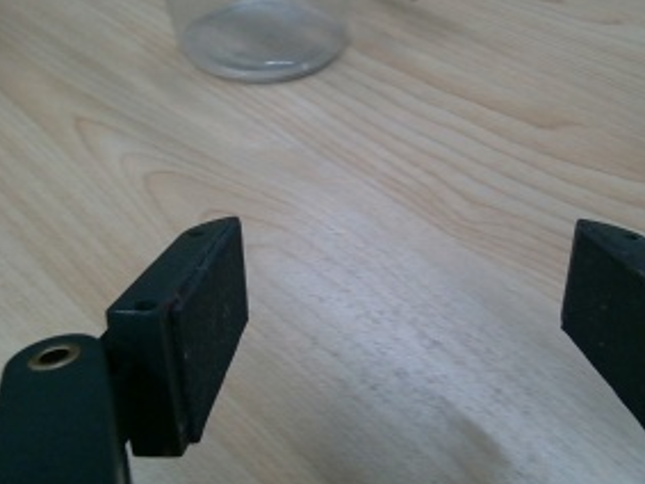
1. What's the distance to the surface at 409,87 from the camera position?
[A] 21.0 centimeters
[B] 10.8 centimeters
A
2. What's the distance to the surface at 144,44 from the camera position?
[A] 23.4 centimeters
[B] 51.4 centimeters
A
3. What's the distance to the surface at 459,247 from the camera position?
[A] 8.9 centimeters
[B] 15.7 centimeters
B
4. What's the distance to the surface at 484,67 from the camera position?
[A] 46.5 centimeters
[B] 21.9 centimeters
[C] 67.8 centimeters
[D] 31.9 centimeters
B
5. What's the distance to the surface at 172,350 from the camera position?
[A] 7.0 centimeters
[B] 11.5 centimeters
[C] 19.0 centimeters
A
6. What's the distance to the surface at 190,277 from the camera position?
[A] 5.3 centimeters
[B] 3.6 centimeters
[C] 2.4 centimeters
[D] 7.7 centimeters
D
